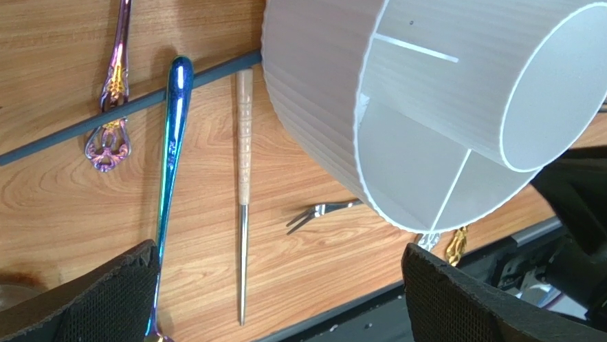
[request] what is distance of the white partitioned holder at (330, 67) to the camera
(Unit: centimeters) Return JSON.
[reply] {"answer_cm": 15.6}
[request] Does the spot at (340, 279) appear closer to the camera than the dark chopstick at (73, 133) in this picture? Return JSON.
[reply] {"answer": false}
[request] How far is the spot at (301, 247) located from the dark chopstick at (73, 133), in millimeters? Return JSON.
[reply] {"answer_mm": 173}
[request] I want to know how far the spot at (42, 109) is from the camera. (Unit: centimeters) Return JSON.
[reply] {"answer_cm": 18.6}
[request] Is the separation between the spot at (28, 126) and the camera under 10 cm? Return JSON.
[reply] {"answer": false}
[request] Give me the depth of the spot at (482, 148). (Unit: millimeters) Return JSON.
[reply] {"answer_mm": 174}
